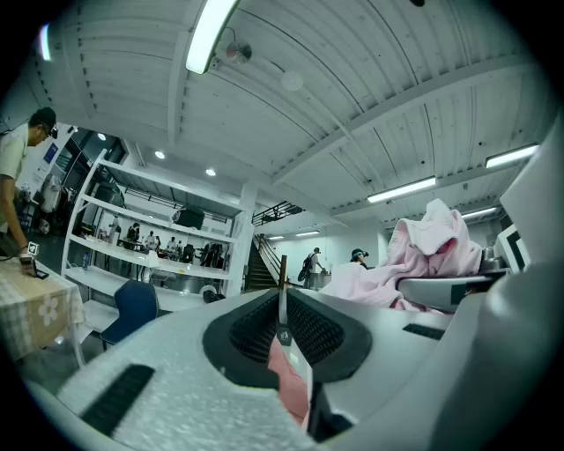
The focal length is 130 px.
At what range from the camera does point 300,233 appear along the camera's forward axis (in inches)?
204.68

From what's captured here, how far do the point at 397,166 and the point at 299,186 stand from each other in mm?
1852

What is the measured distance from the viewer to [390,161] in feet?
5.300

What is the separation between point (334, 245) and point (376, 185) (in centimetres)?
253.0

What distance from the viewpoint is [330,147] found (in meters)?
1.475

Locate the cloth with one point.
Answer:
(424,256)

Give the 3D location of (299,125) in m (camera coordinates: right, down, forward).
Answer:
(0.214, -1.222, 1.418)

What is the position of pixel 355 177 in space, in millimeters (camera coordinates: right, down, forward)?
(1324, -838, 2141)

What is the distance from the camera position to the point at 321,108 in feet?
3.820

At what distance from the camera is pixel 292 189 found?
2.771m

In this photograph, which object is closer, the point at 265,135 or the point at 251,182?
the point at 265,135

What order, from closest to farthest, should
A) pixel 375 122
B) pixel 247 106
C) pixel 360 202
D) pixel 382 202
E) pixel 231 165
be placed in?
pixel 375 122 < pixel 247 106 < pixel 231 165 < pixel 382 202 < pixel 360 202

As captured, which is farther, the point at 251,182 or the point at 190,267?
the point at 251,182

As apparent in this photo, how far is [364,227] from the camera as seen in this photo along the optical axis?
3705mm

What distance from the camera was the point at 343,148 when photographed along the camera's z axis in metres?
1.629

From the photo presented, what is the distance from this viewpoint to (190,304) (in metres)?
1.157

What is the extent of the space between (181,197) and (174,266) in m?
0.861

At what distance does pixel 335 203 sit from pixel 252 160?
220.6cm
